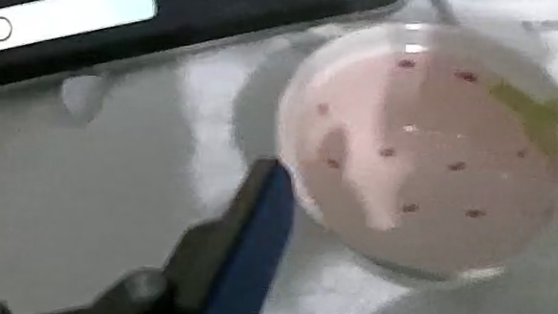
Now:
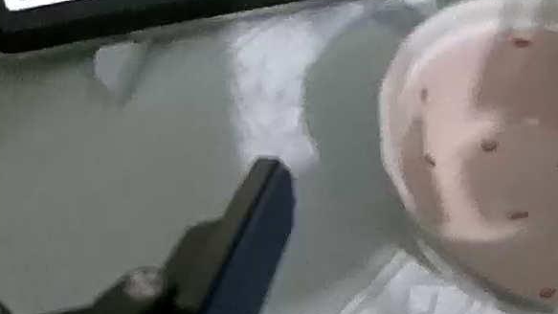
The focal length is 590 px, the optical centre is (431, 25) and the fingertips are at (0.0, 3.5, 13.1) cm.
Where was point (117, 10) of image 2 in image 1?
[79, 48]
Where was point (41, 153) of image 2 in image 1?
[20, 169]
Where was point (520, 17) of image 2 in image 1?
[406, 42]
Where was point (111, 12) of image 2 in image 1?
[74, 50]
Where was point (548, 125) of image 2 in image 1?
[436, 132]
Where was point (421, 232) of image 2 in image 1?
[323, 223]
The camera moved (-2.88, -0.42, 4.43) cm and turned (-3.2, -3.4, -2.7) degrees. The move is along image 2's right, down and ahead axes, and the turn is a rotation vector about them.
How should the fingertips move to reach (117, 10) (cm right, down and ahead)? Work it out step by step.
Same point in image 1: (79, 48)
Lens distortion: too large to triangulate
Estimated depth: about 21.2 cm
Right of the camera: about -12.6 cm
Down from the camera: about -0.6 cm
From the fingertips = (right, down, depth) - fingertips = (-12.6, -0.6, 21.2) - (0.0, 3.5, 13.1) = (-12.6, -4.1, 8.1) cm
Would closing now pinch that exact spot? no
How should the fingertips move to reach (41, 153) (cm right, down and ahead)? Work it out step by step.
Same point in image 1: (20, 169)
Lens distortion: too large to triangulate
Estimated depth: about 18.4 cm
Right of the camera: about -14.8 cm
Down from the camera: about 4.9 cm
From the fingertips = (right, down, depth) - fingertips = (-14.8, 4.9, 18.4) - (0.0, 3.5, 13.1) = (-14.8, 1.4, 5.3) cm
Would closing now pinch that exact spot? no
